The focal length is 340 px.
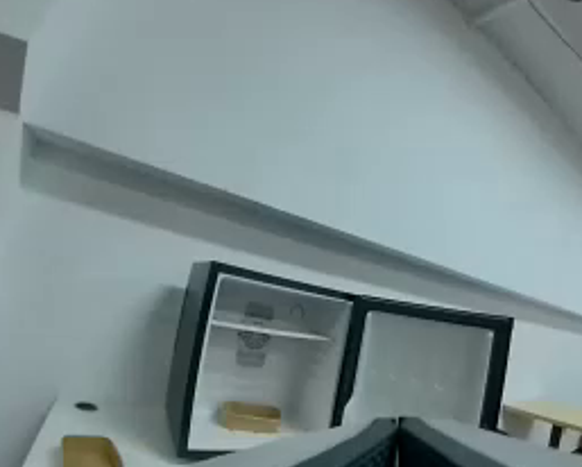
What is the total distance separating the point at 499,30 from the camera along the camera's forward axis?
5.993ft

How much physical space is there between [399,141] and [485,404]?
45.50 inches

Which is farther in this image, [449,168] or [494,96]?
[494,96]

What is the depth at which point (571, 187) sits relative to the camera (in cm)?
225.4

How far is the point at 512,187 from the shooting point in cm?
183.2

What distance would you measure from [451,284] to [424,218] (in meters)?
0.50

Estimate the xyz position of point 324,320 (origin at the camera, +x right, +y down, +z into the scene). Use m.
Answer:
(0.098, 0.271, 1.050)

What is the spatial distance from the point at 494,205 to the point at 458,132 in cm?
48.7

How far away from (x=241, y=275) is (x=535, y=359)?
7.871 feet

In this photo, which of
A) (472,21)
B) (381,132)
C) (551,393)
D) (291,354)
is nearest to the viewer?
(291,354)

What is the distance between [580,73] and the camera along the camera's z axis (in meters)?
1.80

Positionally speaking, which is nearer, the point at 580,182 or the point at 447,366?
the point at 447,366

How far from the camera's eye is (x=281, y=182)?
120.5cm

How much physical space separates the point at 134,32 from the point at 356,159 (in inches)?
35.38

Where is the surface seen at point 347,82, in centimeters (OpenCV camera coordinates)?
(20.9, -62.9, 136.0)

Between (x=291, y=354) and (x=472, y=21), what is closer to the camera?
(x=291, y=354)

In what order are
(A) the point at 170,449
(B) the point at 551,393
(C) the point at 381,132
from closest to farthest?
(A) the point at 170,449, (C) the point at 381,132, (B) the point at 551,393

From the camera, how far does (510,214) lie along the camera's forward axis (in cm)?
179.5

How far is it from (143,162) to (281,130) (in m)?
0.47

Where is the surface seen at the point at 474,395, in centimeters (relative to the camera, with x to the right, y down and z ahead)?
(40.8, 38.7, 66.5)

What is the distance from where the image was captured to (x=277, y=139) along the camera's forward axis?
1212mm

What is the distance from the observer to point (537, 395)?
1995mm

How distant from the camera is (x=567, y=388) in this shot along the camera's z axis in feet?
7.26
